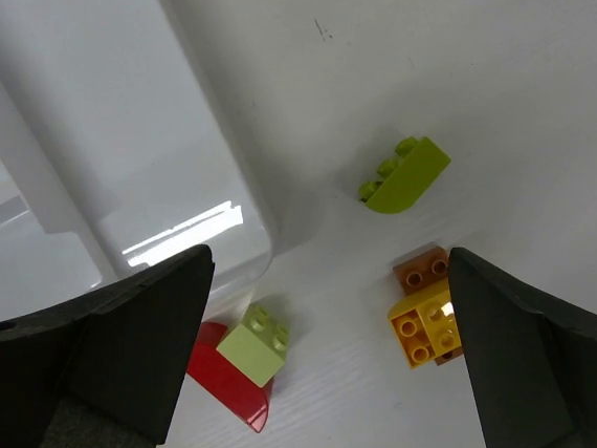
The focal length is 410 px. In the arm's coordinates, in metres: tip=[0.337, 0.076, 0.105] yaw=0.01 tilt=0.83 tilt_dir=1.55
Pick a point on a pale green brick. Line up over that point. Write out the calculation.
Pale green brick: pixel (253, 346)
Where the gripper would land: (329, 230)
Offset right in the image ≈ -0.038 m
Offset up in the image ≈ -0.057 m
Image right, in the arm's axes = (cos(yaw), sin(yaw)) = (cos(0.01), sin(0.01)) = (1.000, 0.010)
Image up, in the arm's axes = (-sin(yaw), cos(yaw)) = (-0.010, 1.000)
Move = offset right × image right + offset up × image up = -0.038 × (1.000, 0.010) + (-0.057) × (-0.010, 1.000) = (-0.037, -0.057) m
Target = tip + move = (0.337, 0.076) + (-0.037, -0.057) = (0.300, 0.019) m
Distance to move = √((-0.037)² + (-0.057)²) = 0.068 m
Lined up already (within 0.02 m)? 0.068 ≥ 0.02, so no
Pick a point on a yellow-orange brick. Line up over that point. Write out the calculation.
Yellow-orange brick: pixel (421, 317)
Where the gripper would land: (329, 230)
Offset right in the image ≈ 0.050 m
Offset up in the image ≈ -0.043 m
Image right, in the arm's axes = (cos(yaw), sin(yaw)) = (cos(0.01), sin(0.01)) = (1.000, 0.010)
Image up, in the arm's axes = (-sin(yaw), cos(yaw)) = (-0.010, 1.000)
Move = offset right × image right + offset up × image up = 0.050 × (1.000, 0.010) + (-0.043) × (-0.010, 1.000) = (0.050, -0.042) m
Target = tip + move = (0.337, 0.076) + (0.050, -0.042) = (0.387, 0.034) m
Distance to move = √(0.050² + (-0.042)²) = 0.065 m
Lined up already (within 0.02 m)? 0.065 ≥ 0.02, so no
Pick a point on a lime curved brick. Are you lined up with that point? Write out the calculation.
Lime curved brick: pixel (407, 175)
Where the gripper would land: (329, 230)
Offset right in the image ≈ 0.040 m
Offset up in the image ≈ 0.032 m
Image right, in the arm's axes = (cos(yaw), sin(yaw)) = (cos(0.01), sin(0.01)) = (1.000, 0.010)
Image up, in the arm's axes = (-sin(yaw), cos(yaw)) = (-0.010, 1.000)
Move = offset right × image right + offset up × image up = 0.040 × (1.000, 0.010) + 0.032 × (-0.010, 1.000) = (0.040, 0.032) m
Target = tip + move = (0.337, 0.076) + (0.040, 0.032) = (0.377, 0.108) m
Distance to move = √(0.040² + 0.032²) = 0.051 m
Lined up (within 0.02 m)? 0.051 ≥ 0.02, so no
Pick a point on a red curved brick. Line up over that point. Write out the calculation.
Red curved brick: pixel (233, 397)
Where the gripper would land: (329, 230)
Offset right in the image ≈ -0.049 m
Offset up in the image ≈ -0.084 m
Image right, in the arm's axes = (cos(yaw), sin(yaw)) = (cos(0.01), sin(0.01)) = (1.000, 0.010)
Image up, in the arm's axes = (-sin(yaw), cos(yaw)) = (-0.010, 1.000)
Move = offset right × image right + offset up × image up = -0.049 × (1.000, 0.010) + (-0.084) × (-0.010, 1.000) = (-0.048, -0.084) m
Target = tip + move = (0.337, 0.076) + (-0.048, -0.084) = (0.289, -0.008) m
Distance to move = √((-0.048)² + (-0.084)²) = 0.097 m
Lined up already (within 0.02 m)? 0.097 ≥ 0.02, so no
